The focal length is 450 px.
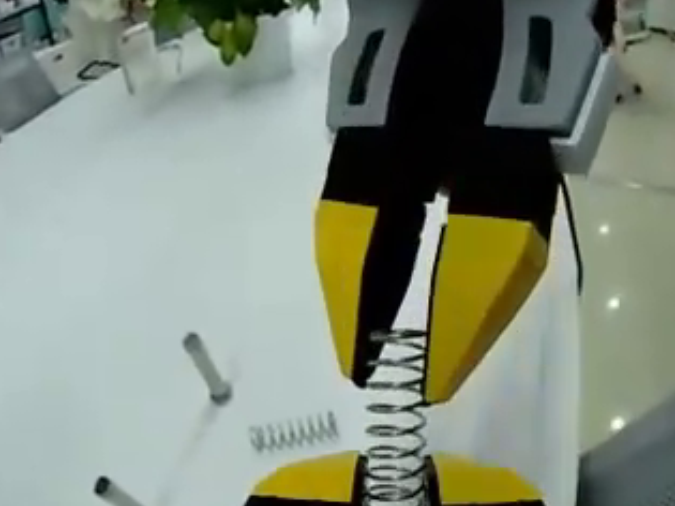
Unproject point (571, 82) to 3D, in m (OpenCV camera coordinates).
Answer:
(0.053, -0.040, 0.090)

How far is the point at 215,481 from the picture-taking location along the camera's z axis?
0.787ft

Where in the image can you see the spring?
[399,421]

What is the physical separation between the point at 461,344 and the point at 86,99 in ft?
3.851

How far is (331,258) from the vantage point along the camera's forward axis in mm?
121

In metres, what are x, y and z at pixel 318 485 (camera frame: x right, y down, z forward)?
(-0.005, 0.050, 0.089)

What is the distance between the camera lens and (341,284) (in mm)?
118

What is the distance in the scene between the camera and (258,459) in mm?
249

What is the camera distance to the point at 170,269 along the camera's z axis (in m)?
0.400

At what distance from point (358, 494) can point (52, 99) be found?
2.589 meters

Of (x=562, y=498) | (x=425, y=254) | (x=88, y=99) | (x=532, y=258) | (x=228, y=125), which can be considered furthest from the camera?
(x=88, y=99)

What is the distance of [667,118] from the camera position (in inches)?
92.17

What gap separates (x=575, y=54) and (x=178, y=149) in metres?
0.600

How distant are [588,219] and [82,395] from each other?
6.166ft

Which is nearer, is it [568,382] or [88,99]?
[568,382]

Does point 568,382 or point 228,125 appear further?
point 228,125

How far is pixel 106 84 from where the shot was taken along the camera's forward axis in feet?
3.462

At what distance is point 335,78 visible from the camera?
0.134m
